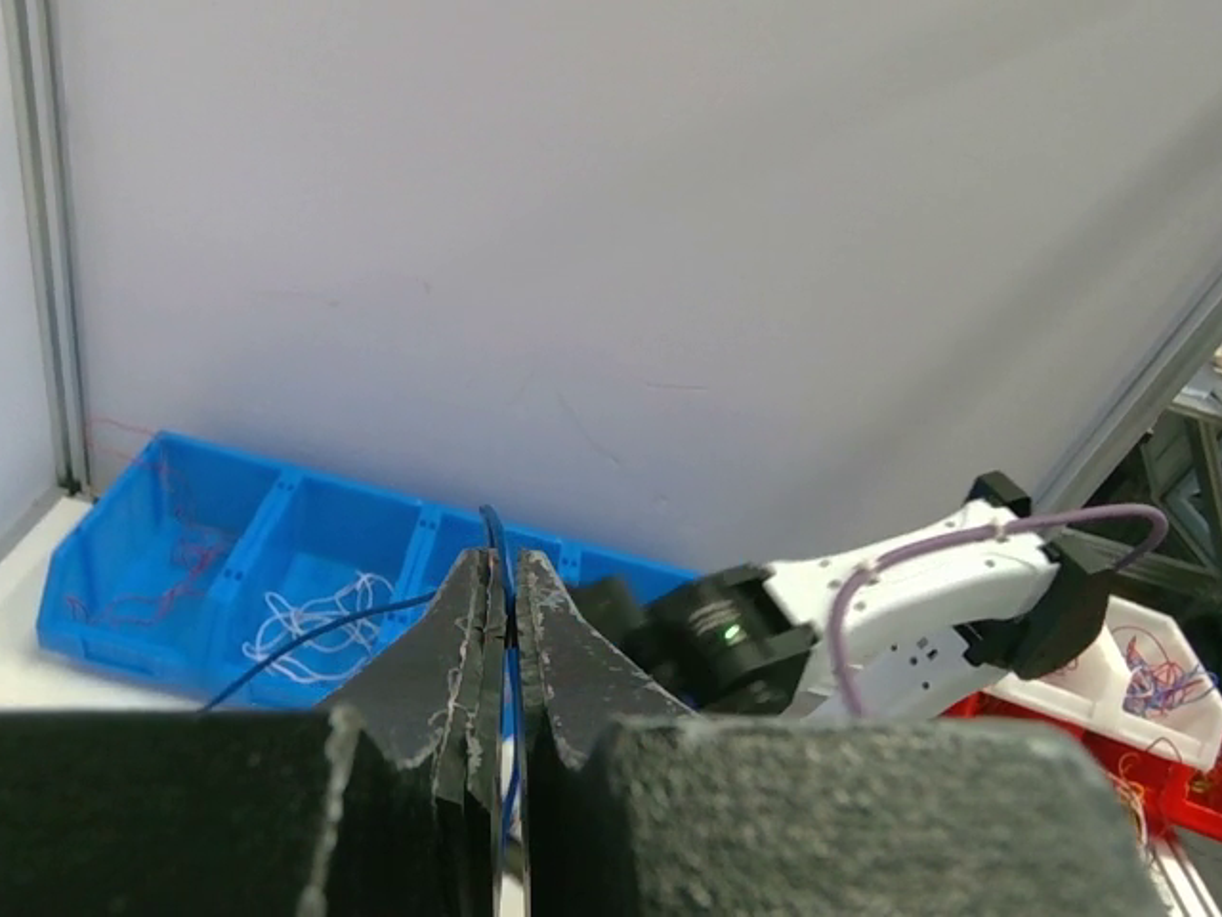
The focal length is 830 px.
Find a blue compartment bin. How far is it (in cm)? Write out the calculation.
Pixel: (142, 558)
Opposite edges: (109, 672), (193, 440)
Size in the image = √((193 − 109)² + (672 − 440)²) = 247 px
Physical size ≈ 25.4 cm
Distance = focal length × physical size ÷ size in the image = 830 × 25.4 ÷ 247 = 85.4 cm
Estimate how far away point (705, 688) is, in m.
0.44
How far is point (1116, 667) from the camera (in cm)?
86.3
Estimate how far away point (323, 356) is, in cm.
85.0
